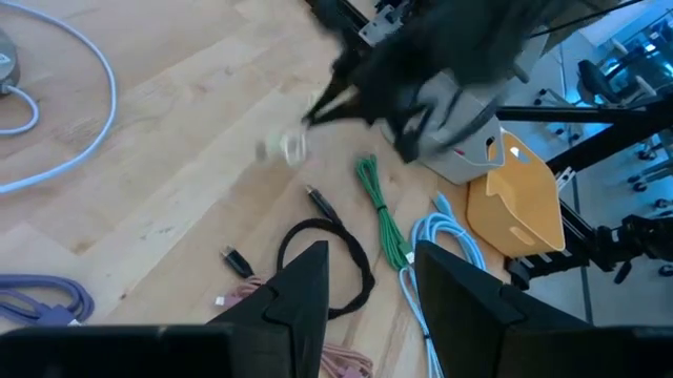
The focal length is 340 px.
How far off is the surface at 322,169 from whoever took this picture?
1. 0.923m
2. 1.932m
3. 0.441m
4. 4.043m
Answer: 3. 0.441m
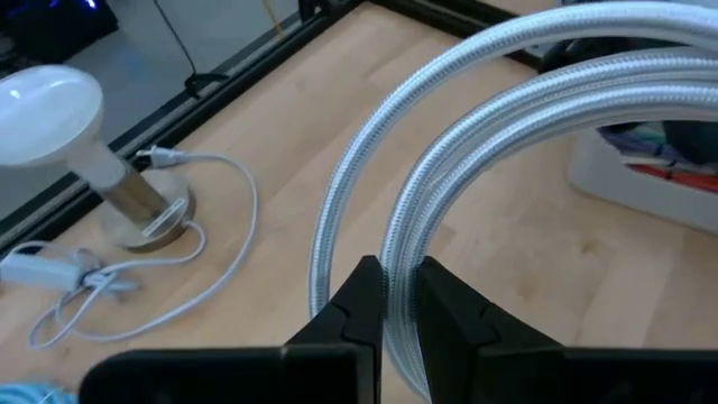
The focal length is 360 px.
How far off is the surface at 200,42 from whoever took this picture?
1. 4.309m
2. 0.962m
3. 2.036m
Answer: 3. 2.036m
